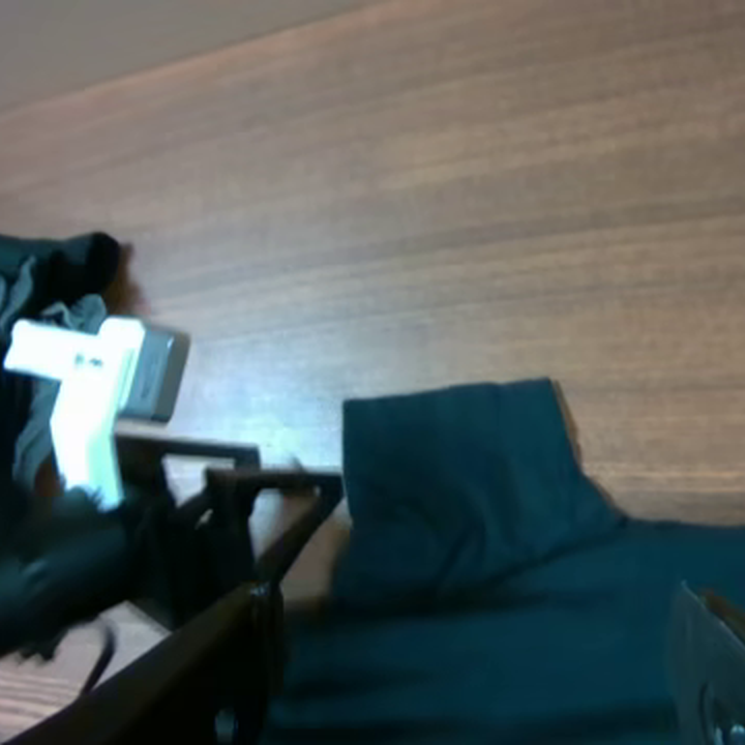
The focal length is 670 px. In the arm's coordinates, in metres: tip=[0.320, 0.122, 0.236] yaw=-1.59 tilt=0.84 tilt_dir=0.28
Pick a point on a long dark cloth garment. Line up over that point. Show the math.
Long dark cloth garment: at (485, 640)
Going straight down, the gripper lands at: (640, 624)
Error right in the picture ≈ -0.077 m
Error up in the picture ≈ -0.008 m
Picture right, in the arm's axes = (cos(yaw), sin(yaw)) = (cos(-1.59), sin(-1.59)) = (-0.019, -1.000)
Picture up, in the arm's axes = (-sin(yaw), cos(yaw)) = (1.000, -0.019)
Move = error right × picture right + error up × picture up = -0.077 × (-0.019, -1.000) + (-0.008) × (1.000, -0.019) = (-0.007, 0.077) m
New position = tip + move = (0.320, 0.122) + (-0.007, 0.077) = (0.313, 0.199) m
Distance to move = √((-0.007)² + 0.077²) = 0.077 m
Lined up to begin with (within 0.02 m)? 0.077 ≥ 0.02, so no
